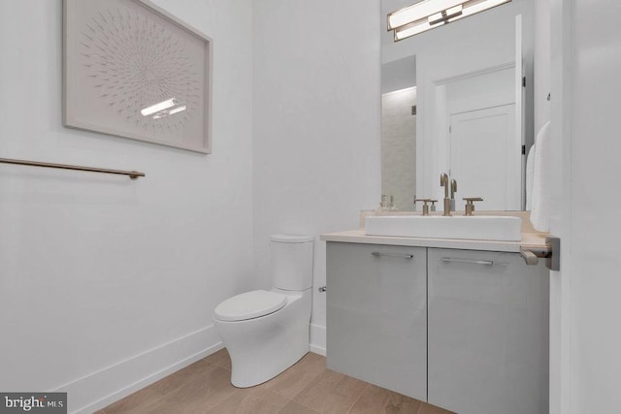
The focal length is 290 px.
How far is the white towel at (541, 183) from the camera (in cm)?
101.5
